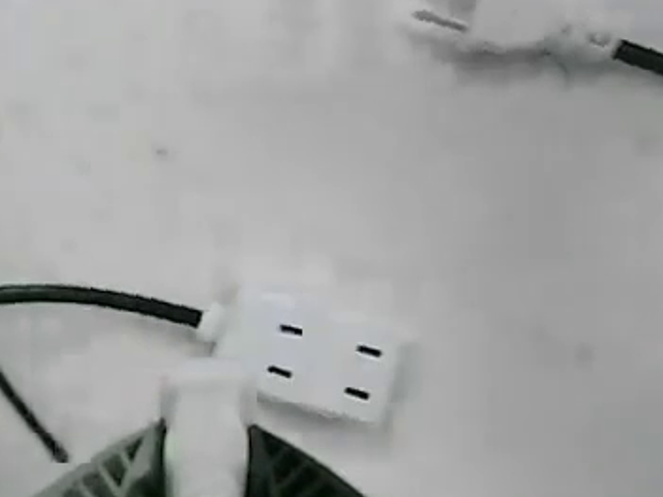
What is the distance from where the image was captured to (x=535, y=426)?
9.89 inches

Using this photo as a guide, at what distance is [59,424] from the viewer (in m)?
0.264

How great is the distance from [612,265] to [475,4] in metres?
0.082

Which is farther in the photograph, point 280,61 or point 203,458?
point 280,61

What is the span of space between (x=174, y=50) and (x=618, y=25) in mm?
124

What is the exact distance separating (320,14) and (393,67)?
0.026 meters

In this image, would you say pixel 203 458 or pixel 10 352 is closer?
pixel 203 458

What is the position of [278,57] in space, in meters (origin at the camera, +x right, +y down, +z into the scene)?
(-0.016, -0.056, 0.251)

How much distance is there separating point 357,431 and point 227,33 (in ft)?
0.408

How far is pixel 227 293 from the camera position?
0.257 m

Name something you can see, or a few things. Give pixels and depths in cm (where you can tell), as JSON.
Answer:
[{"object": "outlet socket", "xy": [325, 363], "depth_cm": 25.5}, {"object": "plug", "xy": [201, 416]}, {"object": "black cable", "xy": [16, 299]}]

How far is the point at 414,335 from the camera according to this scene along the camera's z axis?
25.3 cm

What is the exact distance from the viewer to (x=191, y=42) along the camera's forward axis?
253 millimetres

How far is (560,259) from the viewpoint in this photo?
0.813ft

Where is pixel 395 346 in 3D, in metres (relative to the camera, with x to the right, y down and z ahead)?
(0.019, 0.029, 0.253)

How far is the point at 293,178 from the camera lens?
25.3cm

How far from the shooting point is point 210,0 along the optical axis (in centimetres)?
25.2

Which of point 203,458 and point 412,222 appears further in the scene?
point 412,222
